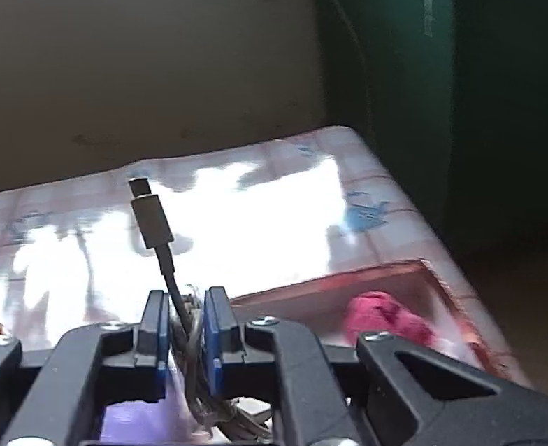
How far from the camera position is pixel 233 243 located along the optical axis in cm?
52.7

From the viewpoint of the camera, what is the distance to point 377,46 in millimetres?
950

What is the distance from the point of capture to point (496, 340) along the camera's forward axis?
0.39 m

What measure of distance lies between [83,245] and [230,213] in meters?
0.17

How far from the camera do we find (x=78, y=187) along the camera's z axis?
0.64 m

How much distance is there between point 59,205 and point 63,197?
0.063ft

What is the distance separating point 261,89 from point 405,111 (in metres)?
0.48

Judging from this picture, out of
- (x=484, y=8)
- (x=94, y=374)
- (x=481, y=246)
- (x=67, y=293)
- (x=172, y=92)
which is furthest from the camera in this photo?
(x=172, y=92)

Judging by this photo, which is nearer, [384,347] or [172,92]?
[384,347]

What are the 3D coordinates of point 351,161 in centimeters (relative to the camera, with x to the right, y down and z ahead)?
(9.5, -7.2, 62.0)

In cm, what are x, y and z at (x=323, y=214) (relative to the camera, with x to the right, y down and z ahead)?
(5.2, -0.8, 54.5)

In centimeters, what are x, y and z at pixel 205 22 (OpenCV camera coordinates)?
(-15.4, -47.2, 115.7)

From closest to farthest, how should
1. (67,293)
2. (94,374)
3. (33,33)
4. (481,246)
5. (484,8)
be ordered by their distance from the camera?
1. (94,374)
2. (67,293)
3. (484,8)
4. (481,246)
5. (33,33)

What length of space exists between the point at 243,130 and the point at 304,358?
1.29 metres

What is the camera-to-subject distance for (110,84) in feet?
3.83

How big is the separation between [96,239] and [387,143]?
0.68m

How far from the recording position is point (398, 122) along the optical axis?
0.97 metres

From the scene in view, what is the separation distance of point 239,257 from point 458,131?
466mm

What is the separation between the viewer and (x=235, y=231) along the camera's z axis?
1.776ft

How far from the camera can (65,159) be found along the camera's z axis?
1234 millimetres

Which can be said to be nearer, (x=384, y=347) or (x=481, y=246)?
(x=384, y=347)

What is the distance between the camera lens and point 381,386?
0.08 meters
